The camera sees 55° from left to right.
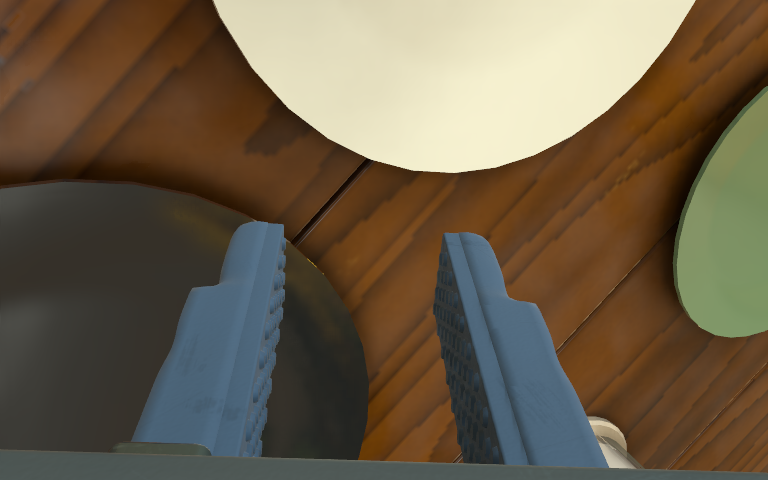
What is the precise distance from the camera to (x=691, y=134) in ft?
1.294

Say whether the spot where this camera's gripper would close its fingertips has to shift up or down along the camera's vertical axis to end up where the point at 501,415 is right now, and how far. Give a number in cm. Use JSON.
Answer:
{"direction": "down", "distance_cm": 1.9}

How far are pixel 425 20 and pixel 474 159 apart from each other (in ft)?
0.209

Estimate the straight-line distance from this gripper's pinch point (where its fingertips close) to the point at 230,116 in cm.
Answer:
14.2

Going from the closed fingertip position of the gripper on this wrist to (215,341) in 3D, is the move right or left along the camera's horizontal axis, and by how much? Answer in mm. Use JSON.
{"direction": "left", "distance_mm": 21}

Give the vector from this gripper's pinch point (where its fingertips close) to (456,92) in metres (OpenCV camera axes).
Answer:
(0.036, -0.068, 0.146)

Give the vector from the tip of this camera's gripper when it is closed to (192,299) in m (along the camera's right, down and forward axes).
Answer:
(-0.028, 0.004, -0.038)

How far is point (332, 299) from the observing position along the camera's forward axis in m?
0.320

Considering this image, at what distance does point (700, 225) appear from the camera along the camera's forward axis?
0.412 m

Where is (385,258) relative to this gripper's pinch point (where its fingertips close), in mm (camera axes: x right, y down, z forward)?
(6, 3, 180)

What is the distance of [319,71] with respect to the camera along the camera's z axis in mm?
277

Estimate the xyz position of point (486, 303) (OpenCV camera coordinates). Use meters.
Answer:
(0.018, 0.011, 0.132)

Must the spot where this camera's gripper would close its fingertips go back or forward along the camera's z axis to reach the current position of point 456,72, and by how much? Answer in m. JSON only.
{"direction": "forward", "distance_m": 0.144}

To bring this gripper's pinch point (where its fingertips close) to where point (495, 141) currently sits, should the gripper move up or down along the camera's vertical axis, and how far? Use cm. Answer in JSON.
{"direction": "up", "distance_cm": 5.0}

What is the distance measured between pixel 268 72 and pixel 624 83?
170 millimetres

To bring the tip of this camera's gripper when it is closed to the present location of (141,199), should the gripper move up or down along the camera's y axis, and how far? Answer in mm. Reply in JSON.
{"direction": "up", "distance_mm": 21}

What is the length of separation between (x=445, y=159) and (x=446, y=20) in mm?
57

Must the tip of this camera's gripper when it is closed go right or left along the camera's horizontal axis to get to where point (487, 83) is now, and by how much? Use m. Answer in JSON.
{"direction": "right", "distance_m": 0.050}

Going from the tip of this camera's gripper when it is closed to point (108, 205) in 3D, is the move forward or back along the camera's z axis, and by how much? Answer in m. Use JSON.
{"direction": "forward", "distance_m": 0.099}

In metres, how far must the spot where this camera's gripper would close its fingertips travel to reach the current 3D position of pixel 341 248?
0.167
